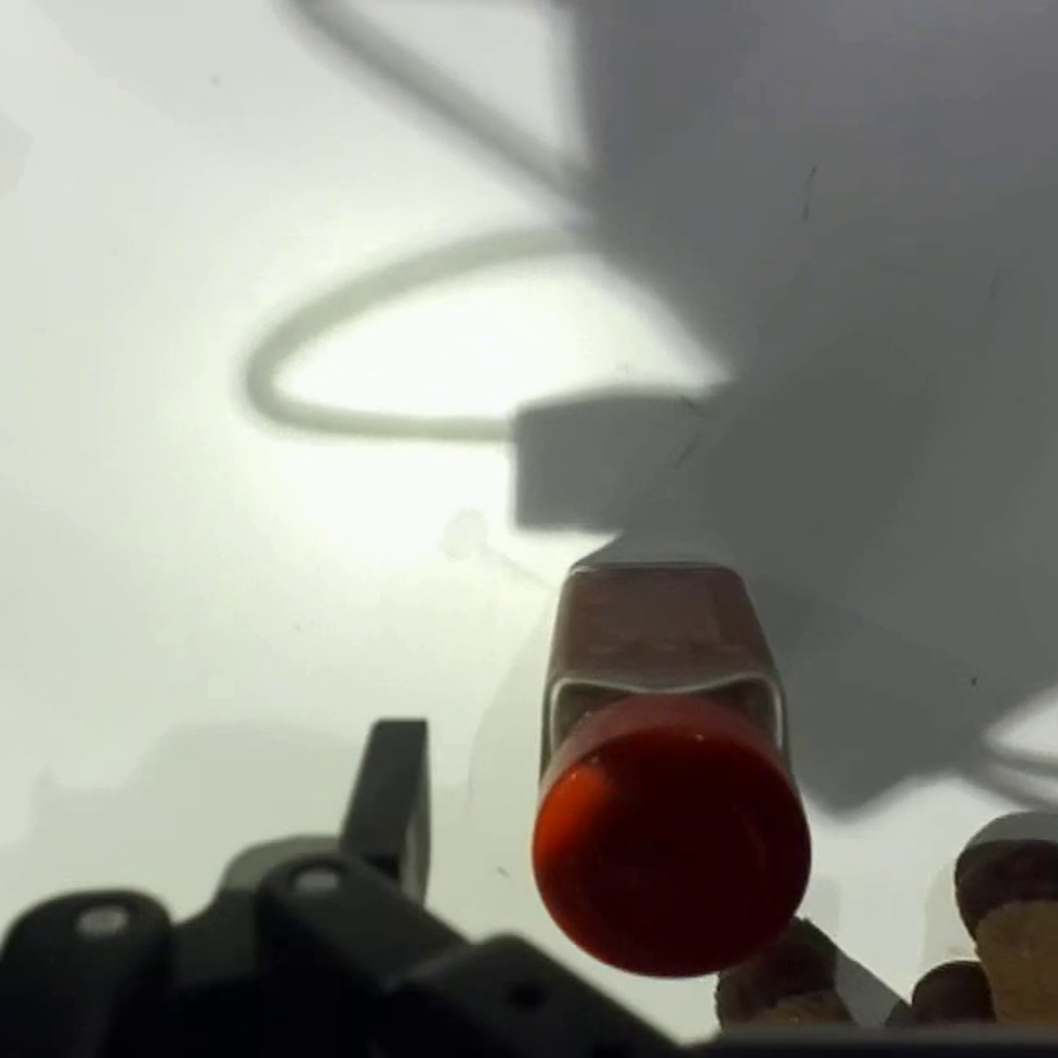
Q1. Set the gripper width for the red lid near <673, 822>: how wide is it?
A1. 4.2 cm.

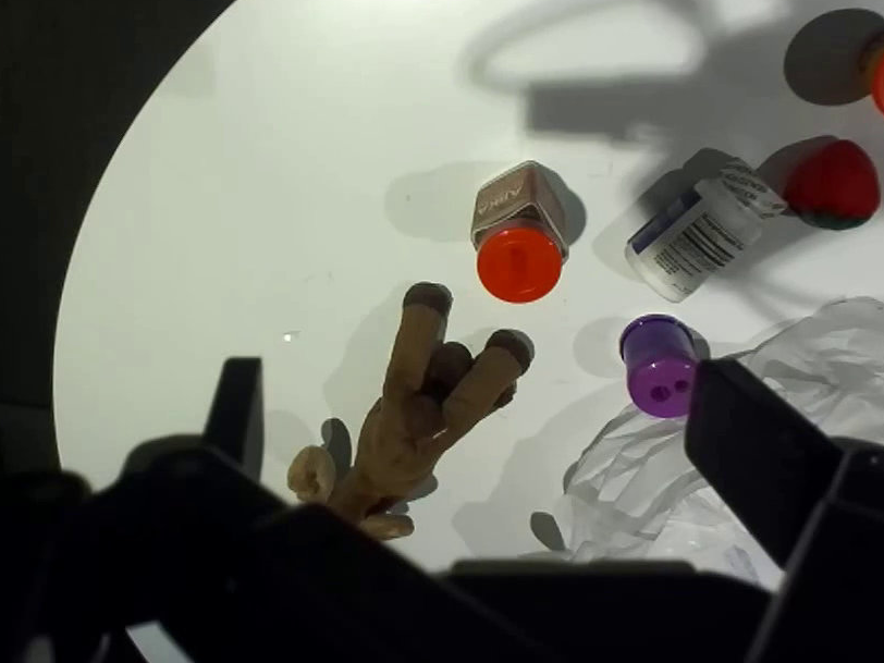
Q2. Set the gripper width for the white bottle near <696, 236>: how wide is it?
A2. 4.5 cm.

